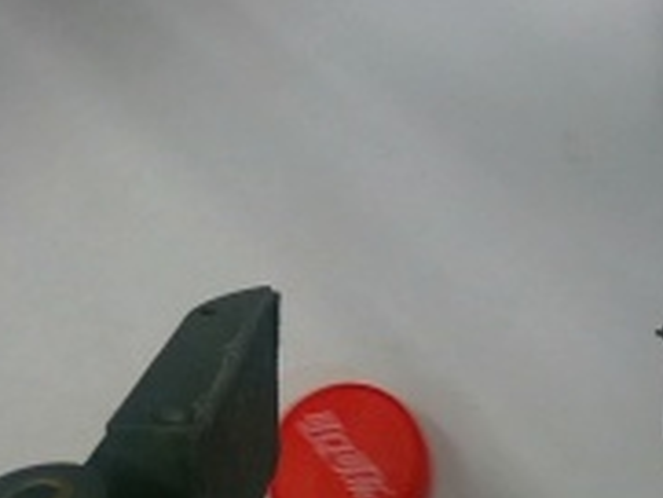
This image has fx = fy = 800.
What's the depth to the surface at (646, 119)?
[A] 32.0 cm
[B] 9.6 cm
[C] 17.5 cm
C
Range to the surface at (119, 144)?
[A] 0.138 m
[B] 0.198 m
B
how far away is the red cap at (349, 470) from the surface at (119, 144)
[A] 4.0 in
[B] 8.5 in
A
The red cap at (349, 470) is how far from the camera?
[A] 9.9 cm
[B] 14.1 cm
B
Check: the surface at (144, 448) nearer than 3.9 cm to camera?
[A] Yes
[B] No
B
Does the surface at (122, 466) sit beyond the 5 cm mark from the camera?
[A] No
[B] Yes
B
